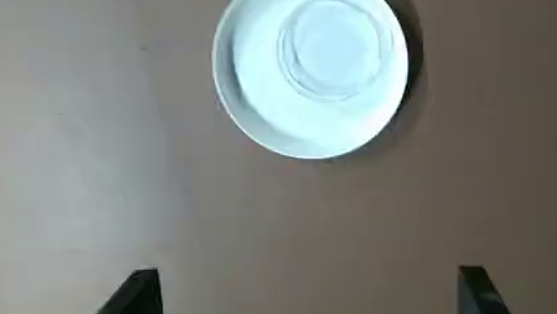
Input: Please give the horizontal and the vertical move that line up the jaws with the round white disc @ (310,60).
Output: 23 millimeters to the left and 48 millimeters up
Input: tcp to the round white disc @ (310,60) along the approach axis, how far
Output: 345 millimeters
